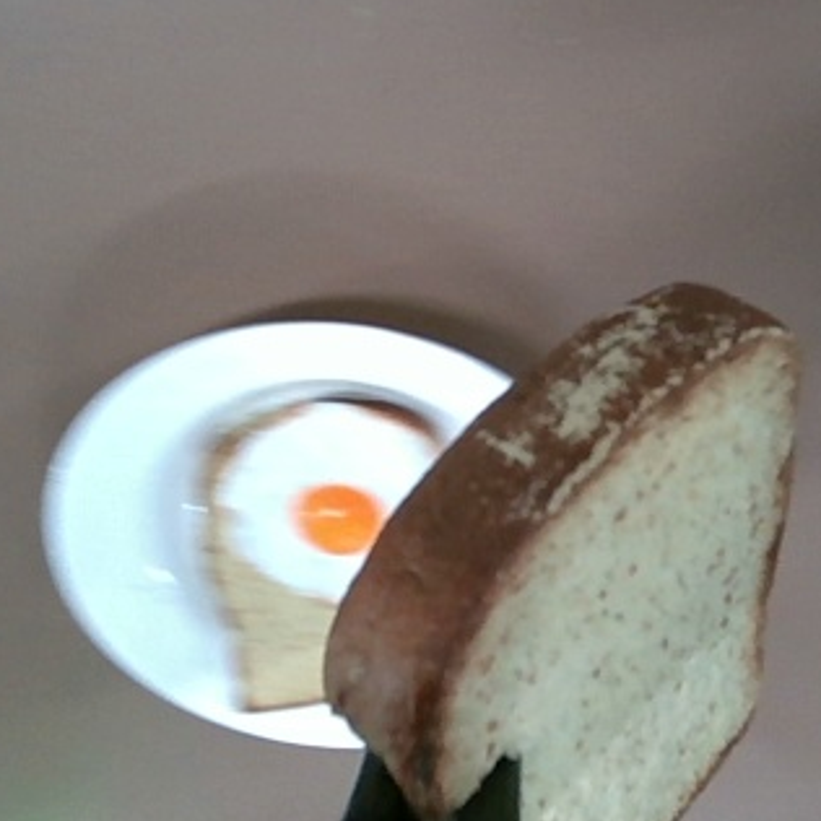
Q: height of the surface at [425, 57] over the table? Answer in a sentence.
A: The surface at [425, 57] is 0 inches above the table.
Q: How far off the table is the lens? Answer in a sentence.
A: The lens's height over the table is 14 inches.
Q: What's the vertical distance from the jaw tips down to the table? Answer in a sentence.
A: The tool tip's height over the table is 10 inches.
